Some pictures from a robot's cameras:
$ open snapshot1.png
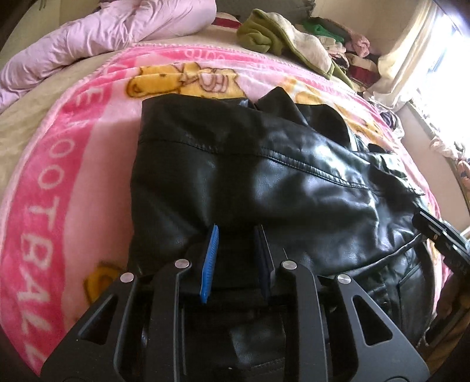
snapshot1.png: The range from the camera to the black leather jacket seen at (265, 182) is 12.4 cm.
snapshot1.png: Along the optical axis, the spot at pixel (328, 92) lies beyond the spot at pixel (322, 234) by 34.4 cm.
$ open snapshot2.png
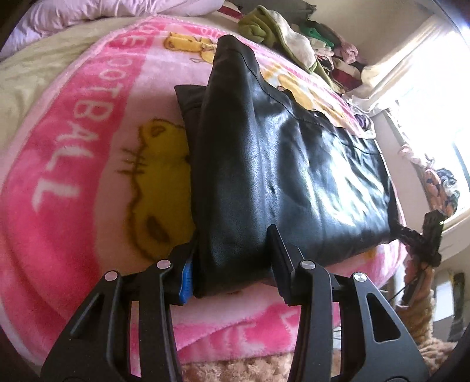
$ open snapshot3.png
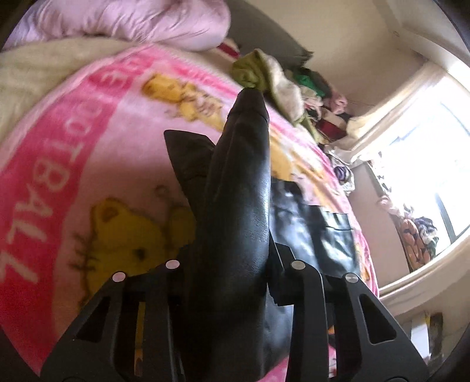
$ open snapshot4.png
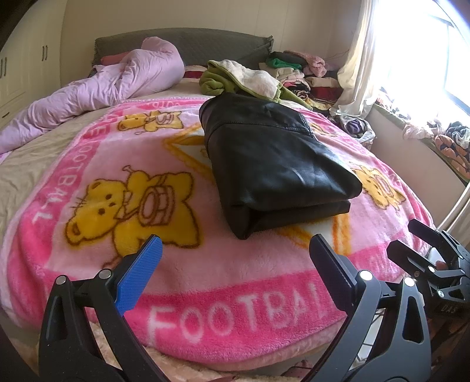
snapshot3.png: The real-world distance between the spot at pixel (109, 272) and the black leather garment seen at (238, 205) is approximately 12.5 cm.
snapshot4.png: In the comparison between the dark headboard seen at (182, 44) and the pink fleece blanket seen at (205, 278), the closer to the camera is the pink fleece blanket.
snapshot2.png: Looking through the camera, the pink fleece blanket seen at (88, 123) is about 12.7 cm away.
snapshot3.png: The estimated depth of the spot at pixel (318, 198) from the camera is 50.4 cm.
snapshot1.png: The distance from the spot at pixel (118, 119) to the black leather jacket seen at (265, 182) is 18.6 cm.
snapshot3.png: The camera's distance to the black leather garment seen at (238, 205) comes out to 9.4 cm.
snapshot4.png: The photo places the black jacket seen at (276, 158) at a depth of 21.5 cm.
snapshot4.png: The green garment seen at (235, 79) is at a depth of 88.5 cm.
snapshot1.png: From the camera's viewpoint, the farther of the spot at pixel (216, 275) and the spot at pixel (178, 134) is the spot at pixel (178, 134).
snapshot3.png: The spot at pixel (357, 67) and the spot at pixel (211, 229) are 289.0 cm apart.
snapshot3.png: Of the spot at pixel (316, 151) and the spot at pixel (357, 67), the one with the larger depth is the spot at pixel (357, 67).
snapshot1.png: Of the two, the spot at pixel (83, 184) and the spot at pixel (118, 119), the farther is the spot at pixel (118, 119).
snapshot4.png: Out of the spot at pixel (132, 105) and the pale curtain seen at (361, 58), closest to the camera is the spot at pixel (132, 105).
